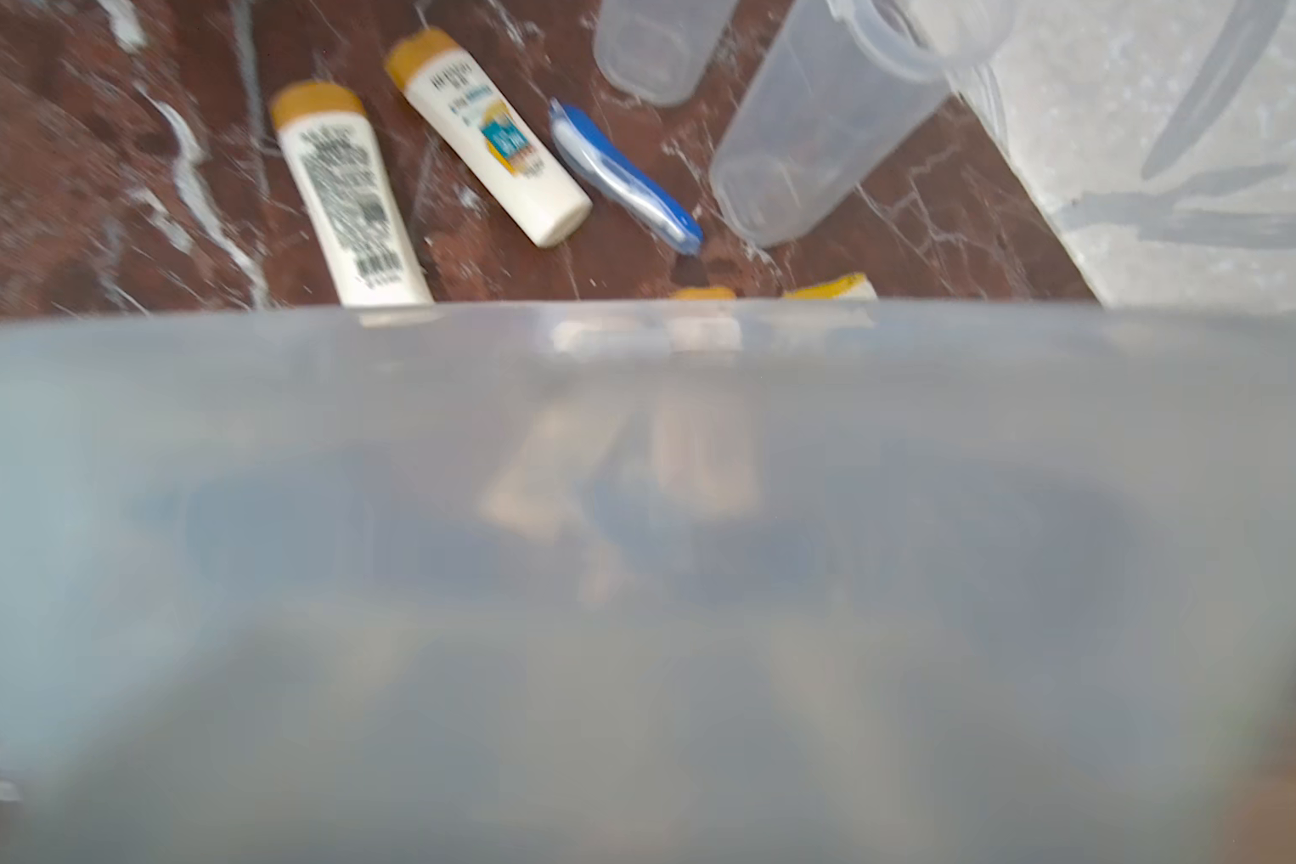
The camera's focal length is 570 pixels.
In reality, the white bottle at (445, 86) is 1.4 inches wide.
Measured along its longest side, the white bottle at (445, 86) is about 4.9 inches.
